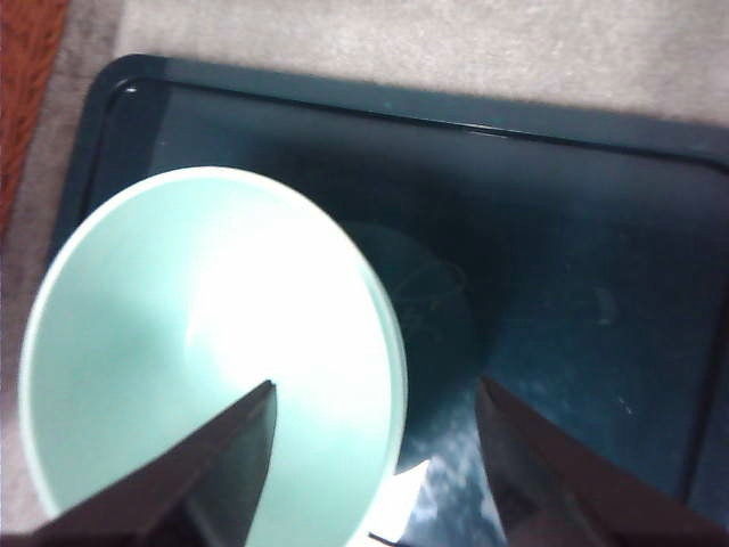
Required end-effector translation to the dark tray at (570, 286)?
To get to the dark tray at (570, 286): 6.1 cm right, 0.9 cm up and 4.5 cm forward.
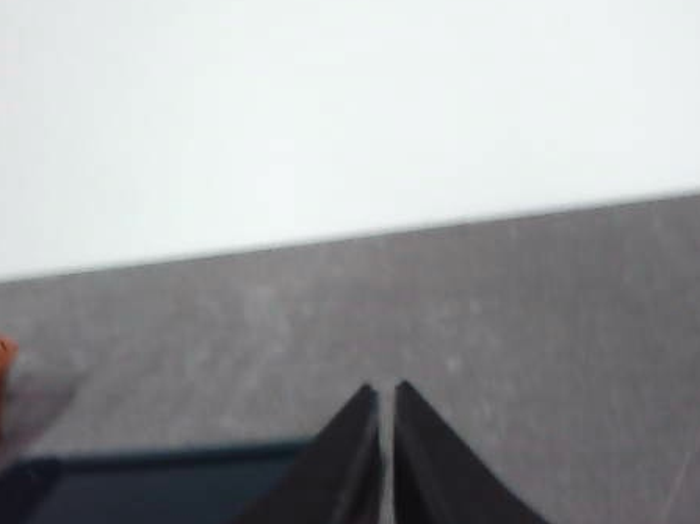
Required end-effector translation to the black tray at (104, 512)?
To get to the black tray at (104, 512): 16.8 cm left, 23.9 cm down and 23.6 cm forward.
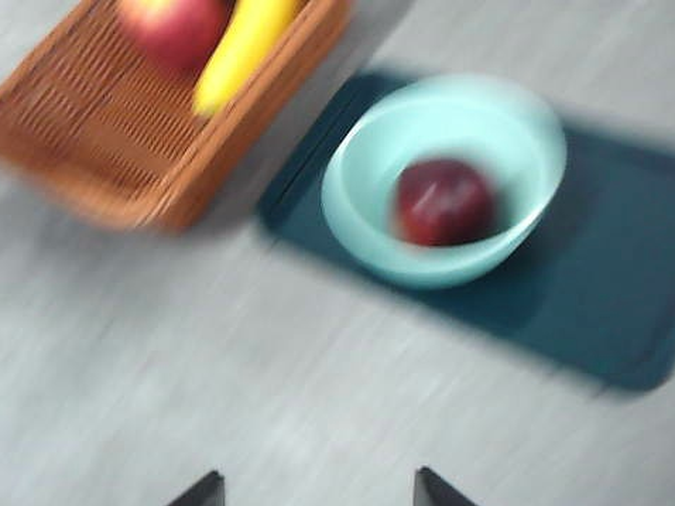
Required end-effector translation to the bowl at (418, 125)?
To get to the bowl: 6.2 cm right, 5.2 cm up and 30.2 cm forward.
